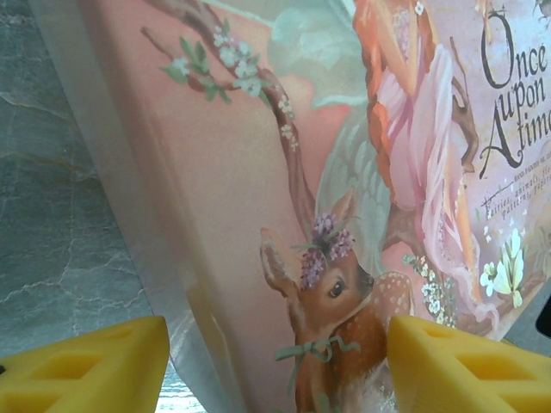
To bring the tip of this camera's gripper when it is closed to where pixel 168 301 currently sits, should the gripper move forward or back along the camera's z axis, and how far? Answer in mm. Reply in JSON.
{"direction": "forward", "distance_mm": 46}

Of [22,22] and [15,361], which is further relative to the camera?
[22,22]

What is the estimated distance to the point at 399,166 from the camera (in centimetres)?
9.2

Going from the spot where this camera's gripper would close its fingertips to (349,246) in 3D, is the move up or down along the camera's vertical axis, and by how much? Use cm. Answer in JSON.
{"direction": "up", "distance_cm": 2.5}

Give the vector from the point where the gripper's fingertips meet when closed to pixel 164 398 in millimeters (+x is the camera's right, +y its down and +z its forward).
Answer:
(-47, 47, 50)

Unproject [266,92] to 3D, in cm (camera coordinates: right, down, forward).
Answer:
(-0.1, -2.3, 6.8)

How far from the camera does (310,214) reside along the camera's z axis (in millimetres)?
75

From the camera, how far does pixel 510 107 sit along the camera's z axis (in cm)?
13.1

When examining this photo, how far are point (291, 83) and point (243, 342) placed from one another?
0.055m

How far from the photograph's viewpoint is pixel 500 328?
0.132m

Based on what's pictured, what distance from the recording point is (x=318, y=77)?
75mm

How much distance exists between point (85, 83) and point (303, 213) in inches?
3.91

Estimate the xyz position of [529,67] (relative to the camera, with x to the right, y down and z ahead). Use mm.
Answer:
(107, -58, 139)

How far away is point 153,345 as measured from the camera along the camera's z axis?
0.275 ft

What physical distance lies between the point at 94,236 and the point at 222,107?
9.0cm

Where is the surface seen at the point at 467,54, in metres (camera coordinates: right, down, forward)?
(0.066, -0.051, 0.113)

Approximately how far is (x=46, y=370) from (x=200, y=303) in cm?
3.4

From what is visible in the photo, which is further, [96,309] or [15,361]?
[96,309]

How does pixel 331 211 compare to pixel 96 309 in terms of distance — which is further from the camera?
pixel 96 309

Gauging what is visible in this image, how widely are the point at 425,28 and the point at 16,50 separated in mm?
130

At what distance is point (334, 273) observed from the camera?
0.080m

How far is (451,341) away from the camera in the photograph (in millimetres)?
74

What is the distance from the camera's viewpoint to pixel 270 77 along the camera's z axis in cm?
6.8

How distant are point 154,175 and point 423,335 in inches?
2.69

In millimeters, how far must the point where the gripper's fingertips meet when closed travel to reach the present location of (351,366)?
22
